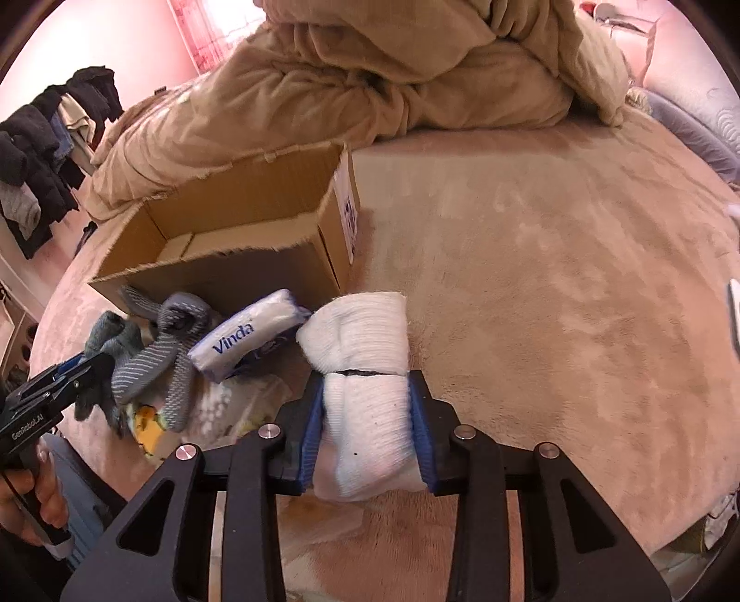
<question>Hey, could you tell me where the white sock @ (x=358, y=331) sits relative to the gripper camera? Give me x, y, z in cm, with the axes defined as x forward, y right, z up.</question>
<answer>(11.4, -0.3, -1.1)</answer>
<question>What are the coordinates, in cm, of the blue-and-white tissue pack in a camera-centered frame with axes x forward, y right, z up?</question>
<answer>(10.9, -4.3, -1.0)</answer>
